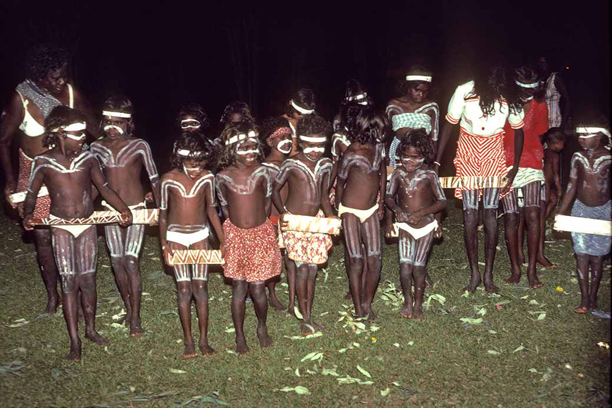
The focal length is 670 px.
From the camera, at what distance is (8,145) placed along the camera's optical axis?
6953 mm

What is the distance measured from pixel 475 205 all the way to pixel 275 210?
231cm

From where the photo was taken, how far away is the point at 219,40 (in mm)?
22641

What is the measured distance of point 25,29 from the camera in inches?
687

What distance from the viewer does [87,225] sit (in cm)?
625

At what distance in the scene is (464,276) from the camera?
826 centimetres

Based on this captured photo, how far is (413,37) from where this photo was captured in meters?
21.3

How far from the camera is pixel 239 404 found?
5352 mm

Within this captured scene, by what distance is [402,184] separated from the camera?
6910 mm

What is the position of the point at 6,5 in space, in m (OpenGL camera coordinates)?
(-7.99, 5.29, -17.78)

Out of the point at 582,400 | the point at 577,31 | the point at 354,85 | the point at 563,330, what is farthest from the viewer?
the point at 577,31

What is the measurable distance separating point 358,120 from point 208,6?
637 inches

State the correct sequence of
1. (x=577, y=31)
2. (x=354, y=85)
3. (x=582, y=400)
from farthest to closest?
(x=577, y=31) > (x=354, y=85) > (x=582, y=400)

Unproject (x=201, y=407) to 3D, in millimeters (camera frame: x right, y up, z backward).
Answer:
(-830, -1613, -5293)

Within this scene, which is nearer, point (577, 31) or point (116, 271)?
point (116, 271)

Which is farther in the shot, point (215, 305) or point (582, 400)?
point (215, 305)

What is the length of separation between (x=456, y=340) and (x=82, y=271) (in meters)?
3.62

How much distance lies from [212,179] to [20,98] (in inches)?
92.9

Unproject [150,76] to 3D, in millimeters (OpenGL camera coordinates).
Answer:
(-5394, 4421, -23172)

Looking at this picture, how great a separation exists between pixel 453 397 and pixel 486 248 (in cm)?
271

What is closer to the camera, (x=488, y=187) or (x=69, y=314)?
(x=69, y=314)

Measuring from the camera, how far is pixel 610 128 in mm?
6863

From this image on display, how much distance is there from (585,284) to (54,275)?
18.7 feet
